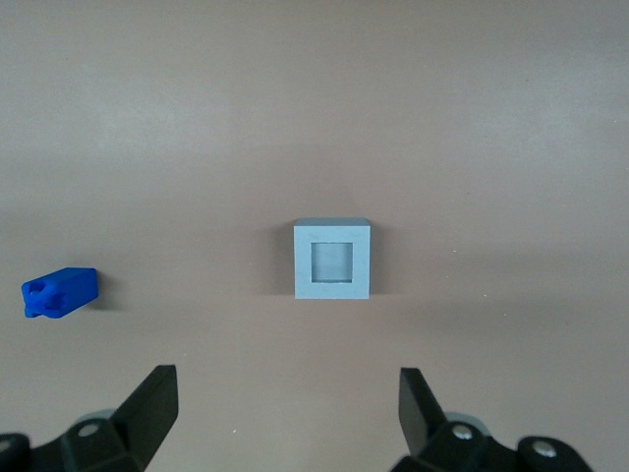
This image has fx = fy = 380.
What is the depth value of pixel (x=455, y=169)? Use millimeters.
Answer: Approx. 509 millimeters.
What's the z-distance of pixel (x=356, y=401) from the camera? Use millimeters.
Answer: Approx. 572 millimeters.
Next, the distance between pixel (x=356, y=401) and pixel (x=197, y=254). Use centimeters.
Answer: Approx. 32.4 centimeters.
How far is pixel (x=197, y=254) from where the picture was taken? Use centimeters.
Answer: Approx. 54.0 centimeters.
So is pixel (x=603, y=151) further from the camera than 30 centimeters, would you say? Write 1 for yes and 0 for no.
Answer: 1
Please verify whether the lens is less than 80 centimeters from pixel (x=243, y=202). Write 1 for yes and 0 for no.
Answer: 1
